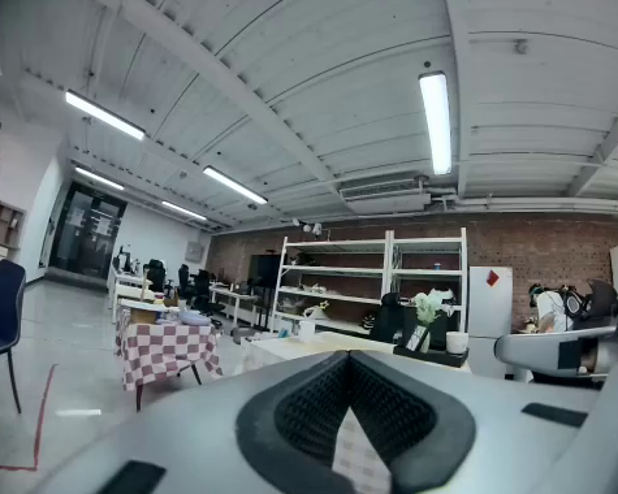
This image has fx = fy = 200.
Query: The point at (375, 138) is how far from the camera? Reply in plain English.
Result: 209 cm, roughly.
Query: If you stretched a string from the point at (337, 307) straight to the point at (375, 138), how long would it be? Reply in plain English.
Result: 270 cm or so.
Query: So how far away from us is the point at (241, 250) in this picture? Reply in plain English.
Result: 556 cm from the camera.
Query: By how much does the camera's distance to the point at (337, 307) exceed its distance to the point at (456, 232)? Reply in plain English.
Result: by 83 cm
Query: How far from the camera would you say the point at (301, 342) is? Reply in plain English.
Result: The camera is 85 cm from the point at (301, 342).
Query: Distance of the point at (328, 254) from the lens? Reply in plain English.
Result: 377 cm or so.
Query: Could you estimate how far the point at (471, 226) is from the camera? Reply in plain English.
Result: Approximately 236 cm.
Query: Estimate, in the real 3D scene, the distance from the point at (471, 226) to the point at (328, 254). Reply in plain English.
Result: About 255 cm apart.
